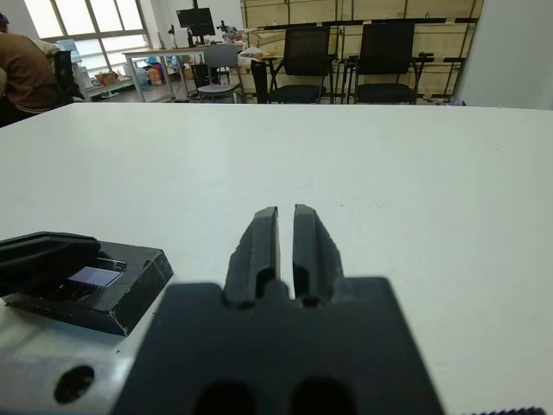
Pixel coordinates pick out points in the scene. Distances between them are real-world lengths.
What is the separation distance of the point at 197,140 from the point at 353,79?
7.605 ft

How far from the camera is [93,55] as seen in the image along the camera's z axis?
3.383 meters

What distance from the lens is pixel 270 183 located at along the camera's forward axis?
31.4 cm

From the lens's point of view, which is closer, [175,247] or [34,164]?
[175,247]

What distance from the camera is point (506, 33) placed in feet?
5.896

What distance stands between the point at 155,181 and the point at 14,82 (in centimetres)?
217.1

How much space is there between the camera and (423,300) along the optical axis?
17.0cm

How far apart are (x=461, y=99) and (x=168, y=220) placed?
2.796 metres

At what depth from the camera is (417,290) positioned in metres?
0.176

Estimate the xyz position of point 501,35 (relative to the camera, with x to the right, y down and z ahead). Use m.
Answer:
(1.608, -1.384, 1.832)

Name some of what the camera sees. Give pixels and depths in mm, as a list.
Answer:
- seated person (22, 73): 1565 mm
- box (113, 309): 152 mm

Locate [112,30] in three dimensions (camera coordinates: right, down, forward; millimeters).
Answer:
(-2425, -2691, 3522)

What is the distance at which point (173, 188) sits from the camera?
0.318 meters

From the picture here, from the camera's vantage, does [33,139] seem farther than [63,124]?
No

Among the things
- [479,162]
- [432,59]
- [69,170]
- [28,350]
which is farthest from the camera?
[432,59]

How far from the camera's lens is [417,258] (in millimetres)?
201

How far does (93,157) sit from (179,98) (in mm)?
3546

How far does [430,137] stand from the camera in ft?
1.356
